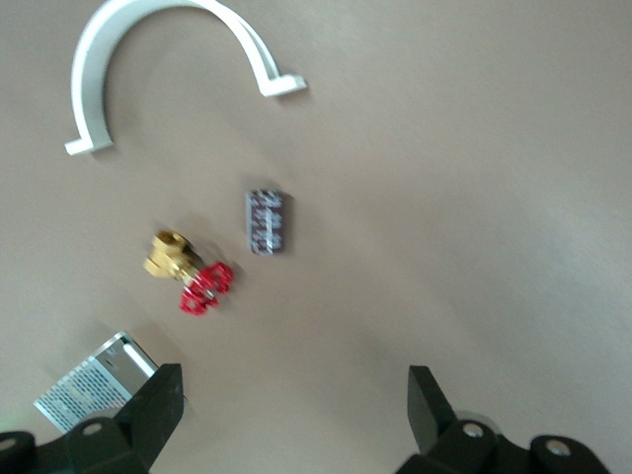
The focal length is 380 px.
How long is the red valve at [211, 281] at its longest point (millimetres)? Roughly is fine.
49
